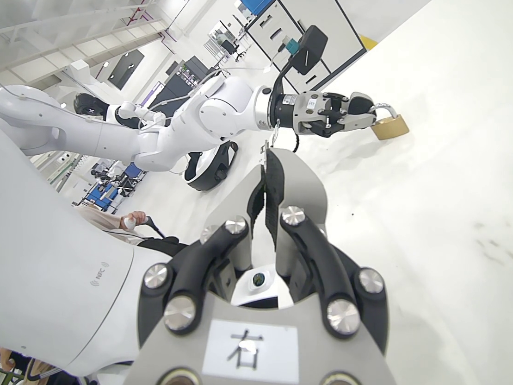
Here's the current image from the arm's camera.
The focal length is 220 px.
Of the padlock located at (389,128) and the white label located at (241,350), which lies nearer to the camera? the white label
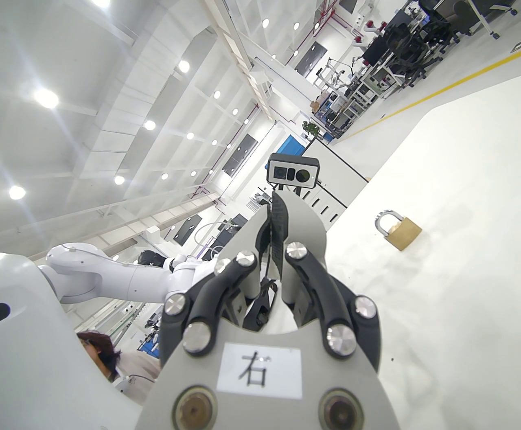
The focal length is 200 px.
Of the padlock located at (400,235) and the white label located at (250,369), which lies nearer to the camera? the white label
